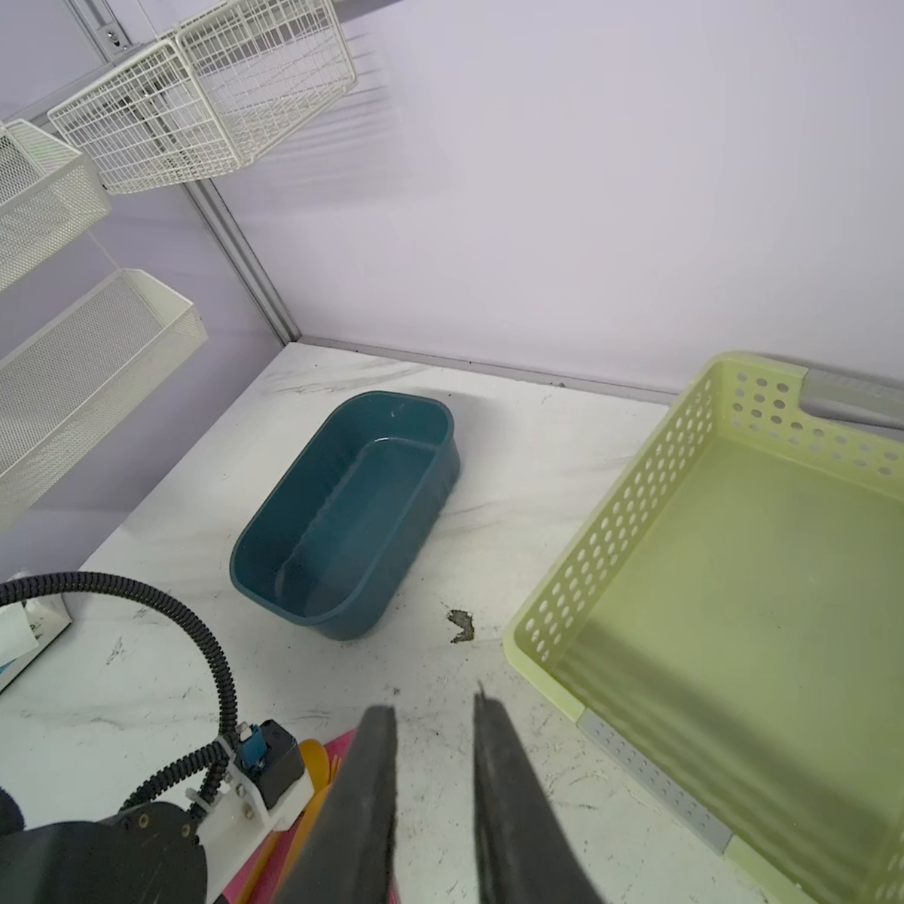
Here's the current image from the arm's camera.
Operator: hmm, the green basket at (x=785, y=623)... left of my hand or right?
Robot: Hmm, right.
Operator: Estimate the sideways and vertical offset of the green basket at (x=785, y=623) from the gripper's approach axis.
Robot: It's 249 millimetres right and 177 millimetres down.
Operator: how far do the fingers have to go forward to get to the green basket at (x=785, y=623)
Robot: Around 193 millimetres forward.
